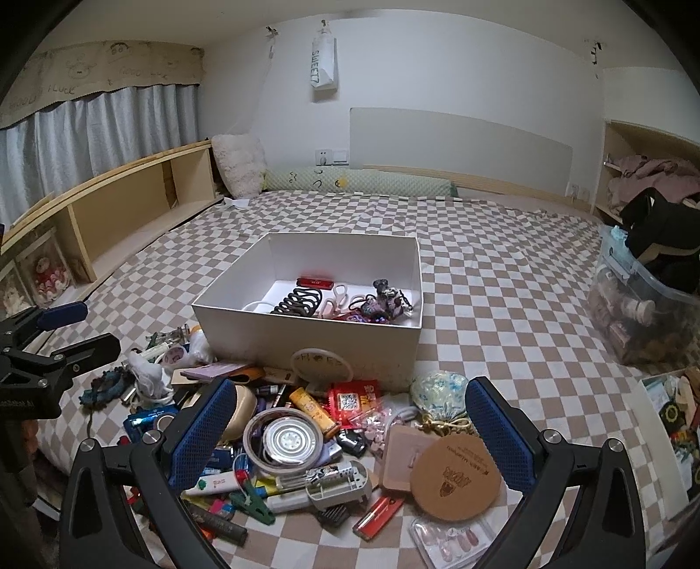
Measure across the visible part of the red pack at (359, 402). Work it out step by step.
Actual span ≈ 6.1 cm
Endpoints: (329, 408), (377, 400)
Span in pixels = √((377 − 329)² + (408 − 400)²) = 49 px
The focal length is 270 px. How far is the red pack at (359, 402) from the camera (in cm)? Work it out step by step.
Distance from the camera = focal length × actual span ÷ span in pixels = 270 × 6.1 ÷ 49 = 33.6 cm
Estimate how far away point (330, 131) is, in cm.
111.8
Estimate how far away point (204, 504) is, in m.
0.199
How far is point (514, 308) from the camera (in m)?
0.486
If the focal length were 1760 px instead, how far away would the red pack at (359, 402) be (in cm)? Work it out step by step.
Distance from the camera = focal length × actual span ÷ span in pixels = 1760 × 6.1 ÷ 49 = 219.1 cm
